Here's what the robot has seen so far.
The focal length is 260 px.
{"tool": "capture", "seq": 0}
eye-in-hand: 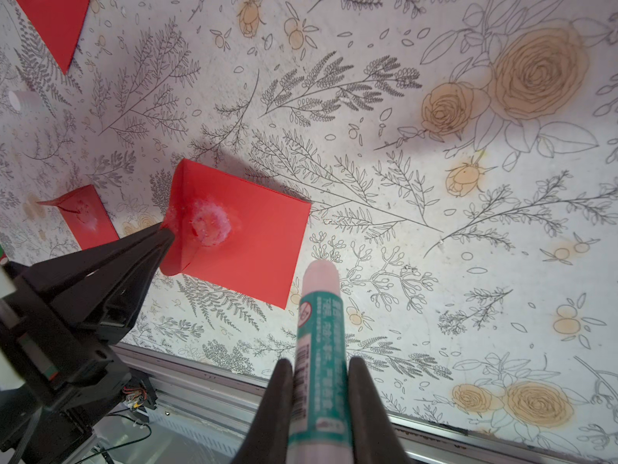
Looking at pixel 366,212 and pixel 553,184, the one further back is pixel 366,212.
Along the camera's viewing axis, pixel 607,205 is 12 centimeters out.
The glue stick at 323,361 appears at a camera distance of 8 centimeters.
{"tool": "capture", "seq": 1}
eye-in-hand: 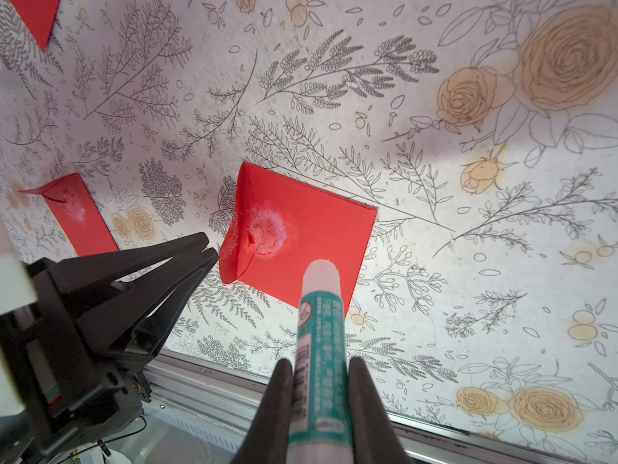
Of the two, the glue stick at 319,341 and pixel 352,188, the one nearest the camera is the glue stick at 319,341.
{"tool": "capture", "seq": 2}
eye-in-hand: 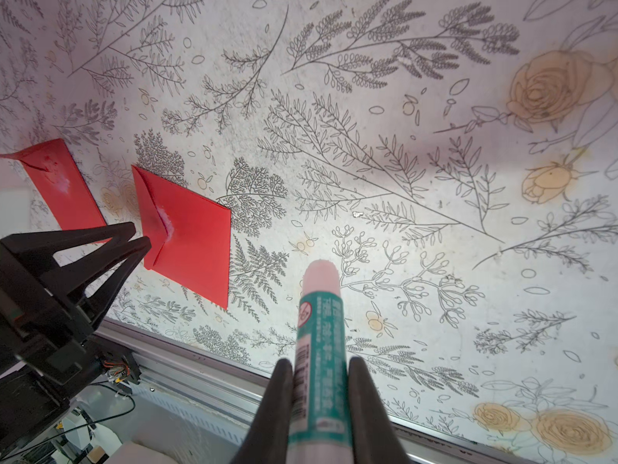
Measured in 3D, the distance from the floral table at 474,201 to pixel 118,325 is 45 centimeters.
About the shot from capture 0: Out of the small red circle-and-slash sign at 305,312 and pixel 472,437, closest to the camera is the small red circle-and-slash sign at 305,312.
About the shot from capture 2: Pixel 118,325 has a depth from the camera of 38 centimeters.
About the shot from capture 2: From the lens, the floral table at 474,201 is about 13 centimeters away.
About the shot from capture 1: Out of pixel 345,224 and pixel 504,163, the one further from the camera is pixel 345,224.
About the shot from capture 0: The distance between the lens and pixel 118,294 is 17 centimeters.
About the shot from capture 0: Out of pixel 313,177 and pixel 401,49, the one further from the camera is pixel 313,177.
